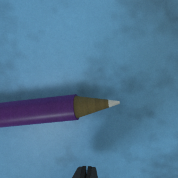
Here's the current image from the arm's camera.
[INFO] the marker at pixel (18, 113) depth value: 7.8 centimeters
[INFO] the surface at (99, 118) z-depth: 8.7 centimeters
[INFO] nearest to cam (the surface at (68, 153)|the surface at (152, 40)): The surface at (152, 40)
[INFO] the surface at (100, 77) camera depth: 7.8 centimeters
